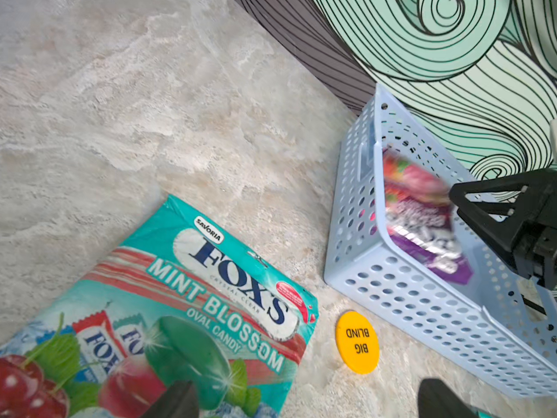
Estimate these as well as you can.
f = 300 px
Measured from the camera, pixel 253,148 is 307 millimetres away.
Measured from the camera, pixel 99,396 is 131 millimetres away.
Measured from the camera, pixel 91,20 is 281 millimetres away.
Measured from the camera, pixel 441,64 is 466 millimetres away.
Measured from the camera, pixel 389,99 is 382 millimetres away.
